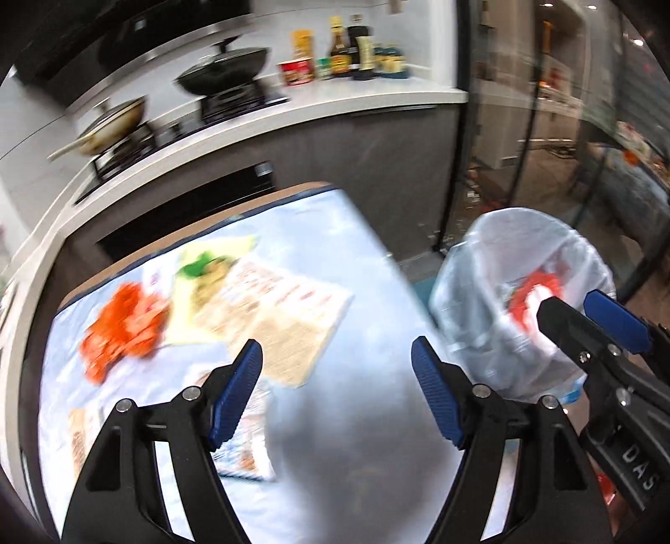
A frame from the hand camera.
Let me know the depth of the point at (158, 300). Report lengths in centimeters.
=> 25.0
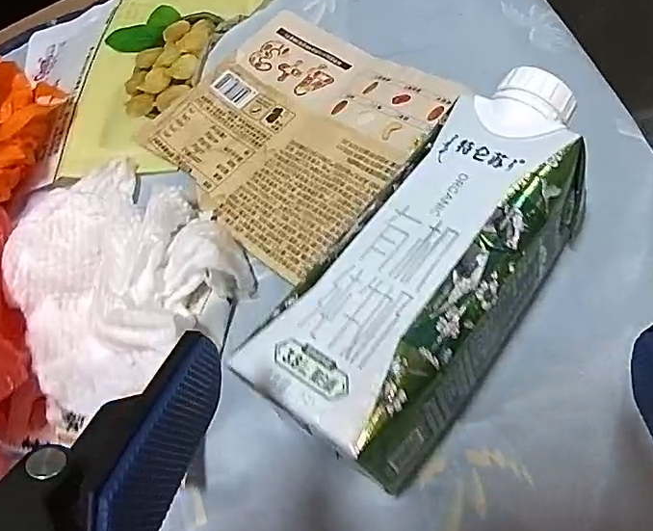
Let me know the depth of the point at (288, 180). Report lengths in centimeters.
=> 24.7
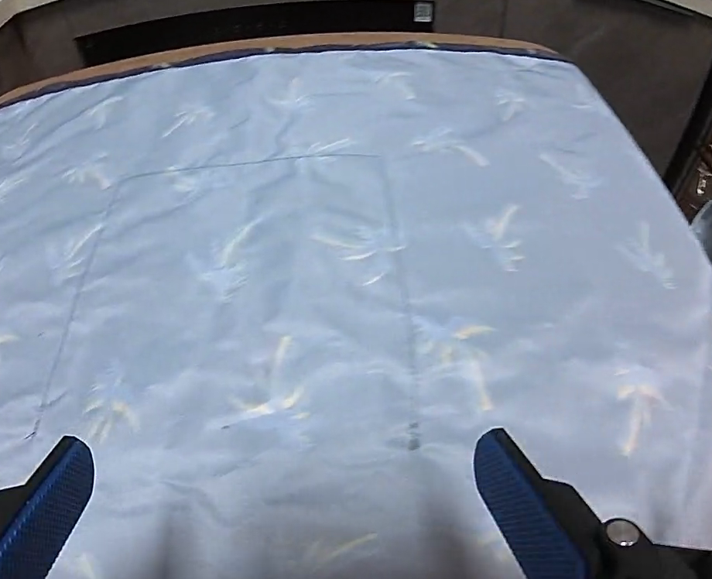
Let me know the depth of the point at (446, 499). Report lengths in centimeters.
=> 18.3
